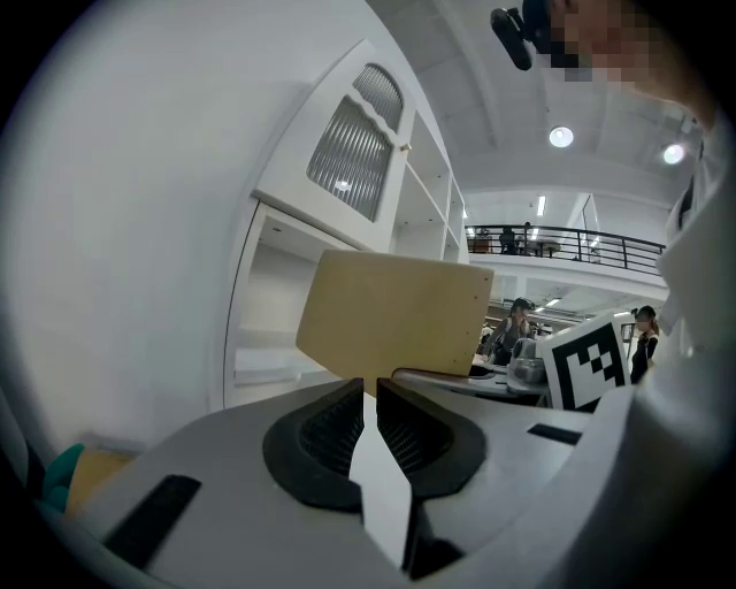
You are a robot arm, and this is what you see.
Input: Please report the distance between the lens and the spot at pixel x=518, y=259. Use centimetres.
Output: 347.7 centimetres.
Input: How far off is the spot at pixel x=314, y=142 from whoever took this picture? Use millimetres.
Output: I'd say 225 millimetres.
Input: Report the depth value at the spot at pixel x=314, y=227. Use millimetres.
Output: 276 millimetres or so.
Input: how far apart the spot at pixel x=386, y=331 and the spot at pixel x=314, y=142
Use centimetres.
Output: Approximately 31.3 centimetres.
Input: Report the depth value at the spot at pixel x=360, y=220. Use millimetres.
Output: Roughly 328 millimetres.
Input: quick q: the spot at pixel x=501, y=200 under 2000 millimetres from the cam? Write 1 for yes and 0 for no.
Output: 0
